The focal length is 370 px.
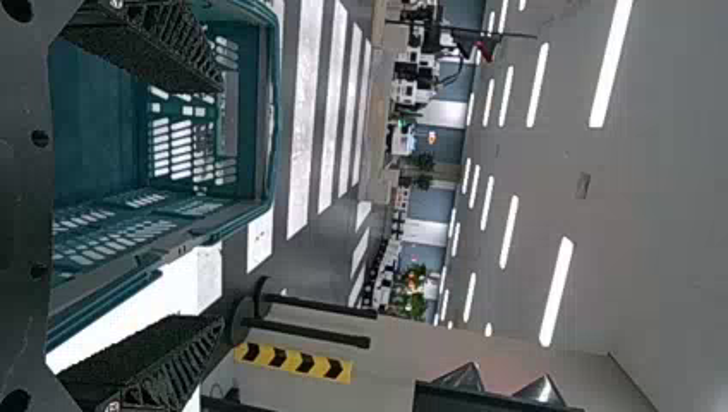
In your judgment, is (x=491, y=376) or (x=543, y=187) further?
(x=543, y=187)

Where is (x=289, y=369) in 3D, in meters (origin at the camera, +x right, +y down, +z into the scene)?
(-0.485, 1.077, 2.406)

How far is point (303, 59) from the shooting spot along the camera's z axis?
3.015 metres

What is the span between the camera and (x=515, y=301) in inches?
213.12

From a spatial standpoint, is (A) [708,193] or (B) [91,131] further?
(A) [708,193]

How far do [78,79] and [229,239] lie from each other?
1978mm

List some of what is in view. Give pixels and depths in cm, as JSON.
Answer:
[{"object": "crate", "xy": [266, 110], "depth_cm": 38.7}]

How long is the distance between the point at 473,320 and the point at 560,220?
458.0 cm

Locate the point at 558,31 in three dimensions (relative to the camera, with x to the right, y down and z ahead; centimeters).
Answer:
(273.4, -242.9, 518.8)

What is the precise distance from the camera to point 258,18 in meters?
0.343

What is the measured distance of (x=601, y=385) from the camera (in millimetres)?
2477

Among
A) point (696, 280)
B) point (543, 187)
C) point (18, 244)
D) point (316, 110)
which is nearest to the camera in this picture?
point (18, 244)

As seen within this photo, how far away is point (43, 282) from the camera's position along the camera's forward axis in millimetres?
123

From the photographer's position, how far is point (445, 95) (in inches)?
558.84

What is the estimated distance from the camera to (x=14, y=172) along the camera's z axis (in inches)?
4.68

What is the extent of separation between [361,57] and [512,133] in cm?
353.4

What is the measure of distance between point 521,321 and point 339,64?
4082 millimetres

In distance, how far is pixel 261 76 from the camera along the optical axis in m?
0.377
